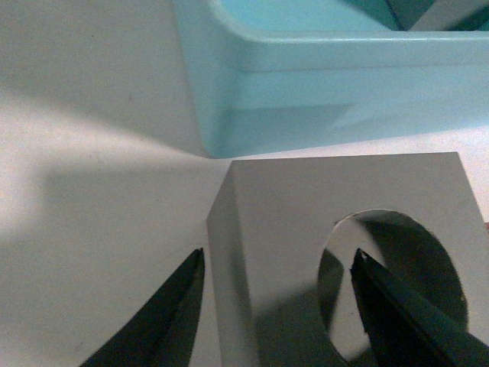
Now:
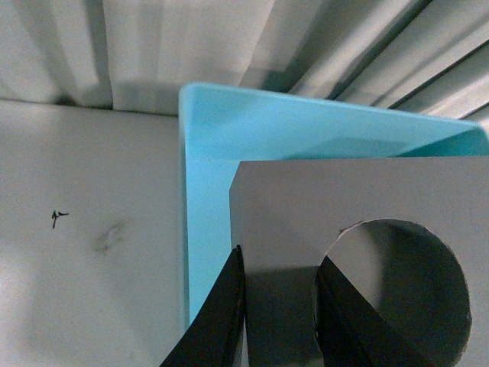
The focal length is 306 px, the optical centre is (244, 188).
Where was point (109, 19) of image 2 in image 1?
out of view
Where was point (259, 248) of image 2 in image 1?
moved
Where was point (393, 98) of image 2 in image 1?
out of view
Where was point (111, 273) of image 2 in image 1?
[90, 15]
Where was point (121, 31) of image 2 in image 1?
out of view
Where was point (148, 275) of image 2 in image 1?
[139, 19]
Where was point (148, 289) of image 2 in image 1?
[142, 32]
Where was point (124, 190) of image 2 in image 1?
out of view
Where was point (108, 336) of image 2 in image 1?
[99, 78]
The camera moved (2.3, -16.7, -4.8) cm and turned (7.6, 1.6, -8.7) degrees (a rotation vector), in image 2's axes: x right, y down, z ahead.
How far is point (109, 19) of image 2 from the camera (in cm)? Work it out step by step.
Match in image 1: out of view, so can't triangulate
Depth by eye ≈ 19.7 cm
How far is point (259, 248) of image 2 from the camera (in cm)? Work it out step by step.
Match in image 1: it moved, so can't triangulate
Depth by eye ≈ 8.7 cm
